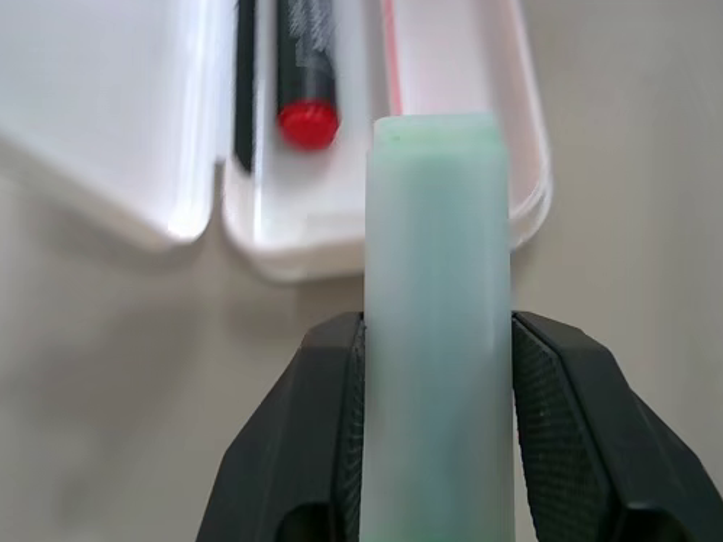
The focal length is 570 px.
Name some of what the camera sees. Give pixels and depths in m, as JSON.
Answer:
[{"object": "highlighter", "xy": [441, 376], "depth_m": 0.091}]

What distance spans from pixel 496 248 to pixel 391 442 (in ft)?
0.122

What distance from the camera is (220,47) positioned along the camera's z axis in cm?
18.0

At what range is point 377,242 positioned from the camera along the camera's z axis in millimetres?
101

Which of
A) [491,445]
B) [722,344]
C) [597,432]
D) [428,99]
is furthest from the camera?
[428,99]

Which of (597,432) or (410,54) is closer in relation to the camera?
(597,432)

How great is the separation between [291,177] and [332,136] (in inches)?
0.67

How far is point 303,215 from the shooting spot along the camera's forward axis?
16.6cm

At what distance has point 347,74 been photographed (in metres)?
0.183

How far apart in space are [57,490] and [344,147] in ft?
0.402

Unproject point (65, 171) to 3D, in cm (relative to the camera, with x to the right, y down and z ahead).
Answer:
(-6.0, -2.0, 12.0)

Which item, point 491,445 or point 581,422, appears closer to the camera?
point 581,422

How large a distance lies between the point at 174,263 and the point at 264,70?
6.5 cm

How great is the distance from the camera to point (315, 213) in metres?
0.166

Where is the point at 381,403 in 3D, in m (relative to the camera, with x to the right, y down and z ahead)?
(0.003, 0.022, 0.094)

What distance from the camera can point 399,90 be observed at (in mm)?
177

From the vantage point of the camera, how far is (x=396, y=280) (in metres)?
0.097

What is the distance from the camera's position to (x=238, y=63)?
7.00 inches
